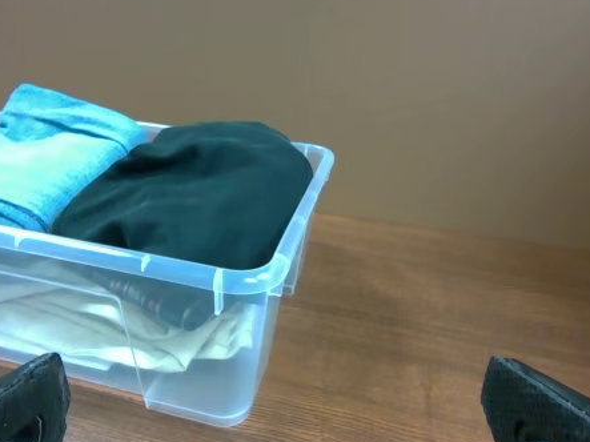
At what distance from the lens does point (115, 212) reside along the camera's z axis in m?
0.282

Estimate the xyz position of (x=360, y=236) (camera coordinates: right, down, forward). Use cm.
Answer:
(8.7, 2.0, 58.0)

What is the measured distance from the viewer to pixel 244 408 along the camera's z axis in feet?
0.972

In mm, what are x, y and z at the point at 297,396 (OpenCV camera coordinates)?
(2, 133, 329)

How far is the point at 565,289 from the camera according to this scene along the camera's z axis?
0.501 meters

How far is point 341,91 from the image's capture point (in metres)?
0.558

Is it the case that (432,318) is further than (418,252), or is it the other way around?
(418,252)

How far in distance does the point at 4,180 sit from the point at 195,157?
15.0 cm

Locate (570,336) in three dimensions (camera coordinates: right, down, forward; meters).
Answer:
(0.268, 0.112, 0.423)

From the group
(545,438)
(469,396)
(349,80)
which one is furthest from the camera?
(349,80)

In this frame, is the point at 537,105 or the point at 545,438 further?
the point at 537,105

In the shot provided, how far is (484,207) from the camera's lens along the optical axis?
1.950ft

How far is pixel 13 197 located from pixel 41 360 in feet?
0.915

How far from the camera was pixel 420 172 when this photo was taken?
589mm

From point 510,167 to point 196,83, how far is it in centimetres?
43.2

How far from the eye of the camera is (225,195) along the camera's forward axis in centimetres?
29.7

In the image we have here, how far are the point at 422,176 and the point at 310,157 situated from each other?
0.678 feet

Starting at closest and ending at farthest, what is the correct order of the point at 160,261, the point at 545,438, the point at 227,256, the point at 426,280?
the point at 545,438 → the point at 160,261 → the point at 227,256 → the point at 426,280

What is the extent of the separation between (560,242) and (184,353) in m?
0.549

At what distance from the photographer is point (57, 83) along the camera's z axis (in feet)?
2.018

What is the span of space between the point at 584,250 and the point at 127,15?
69.1cm

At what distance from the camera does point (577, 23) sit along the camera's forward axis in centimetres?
48.2
